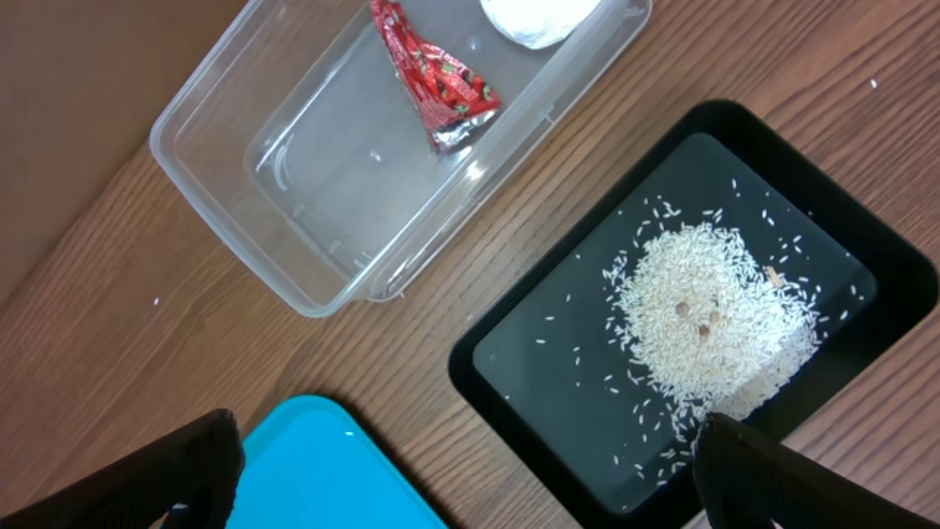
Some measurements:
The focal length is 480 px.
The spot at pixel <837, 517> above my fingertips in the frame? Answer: no
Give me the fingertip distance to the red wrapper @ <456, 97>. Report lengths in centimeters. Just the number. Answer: 31.2
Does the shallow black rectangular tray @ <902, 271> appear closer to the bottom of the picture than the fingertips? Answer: no
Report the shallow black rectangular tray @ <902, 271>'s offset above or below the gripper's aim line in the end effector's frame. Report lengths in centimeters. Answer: down: 6.4
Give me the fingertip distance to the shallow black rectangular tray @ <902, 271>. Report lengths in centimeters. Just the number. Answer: 36.5
